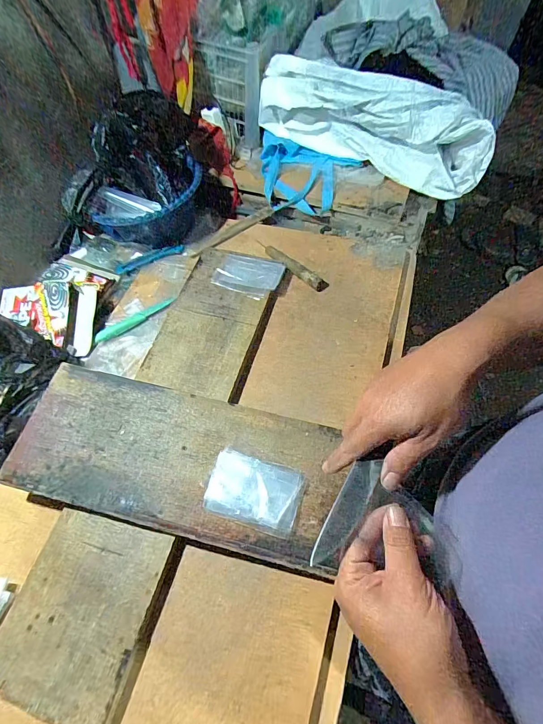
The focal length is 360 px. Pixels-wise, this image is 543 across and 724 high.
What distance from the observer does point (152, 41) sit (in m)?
0.671

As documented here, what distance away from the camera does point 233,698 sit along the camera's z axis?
393 mm

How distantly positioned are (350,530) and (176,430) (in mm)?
288

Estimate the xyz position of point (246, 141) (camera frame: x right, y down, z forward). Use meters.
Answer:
(-0.057, -0.505, 0.819)

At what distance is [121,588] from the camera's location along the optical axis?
0.433 meters

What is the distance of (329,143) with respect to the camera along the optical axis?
784 mm

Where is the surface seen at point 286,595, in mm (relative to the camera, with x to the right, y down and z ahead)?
(19, 286, 437)

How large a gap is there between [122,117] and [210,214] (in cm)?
23.7

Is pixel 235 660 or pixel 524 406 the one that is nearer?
pixel 524 406

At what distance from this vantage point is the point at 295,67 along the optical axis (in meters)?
0.692

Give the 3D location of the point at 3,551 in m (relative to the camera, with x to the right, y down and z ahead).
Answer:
(-0.361, 0.255, 0.481)

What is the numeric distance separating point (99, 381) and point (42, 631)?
30.7cm

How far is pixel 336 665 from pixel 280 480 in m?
0.218

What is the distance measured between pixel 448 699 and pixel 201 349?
49.4cm

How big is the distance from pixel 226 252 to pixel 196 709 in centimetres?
68.2

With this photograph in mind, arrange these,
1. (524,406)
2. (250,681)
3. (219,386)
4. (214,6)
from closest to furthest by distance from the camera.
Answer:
1. (524,406)
2. (250,681)
3. (219,386)
4. (214,6)

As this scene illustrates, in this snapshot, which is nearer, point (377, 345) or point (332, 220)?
point (377, 345)

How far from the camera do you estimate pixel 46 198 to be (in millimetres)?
688

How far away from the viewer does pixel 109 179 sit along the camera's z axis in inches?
28.12

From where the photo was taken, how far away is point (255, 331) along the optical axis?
0.608 metres

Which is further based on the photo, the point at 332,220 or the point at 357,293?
the point at 332,220

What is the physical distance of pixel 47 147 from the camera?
2.127 feet

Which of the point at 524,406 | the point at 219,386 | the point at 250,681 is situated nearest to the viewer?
the point at 524,406
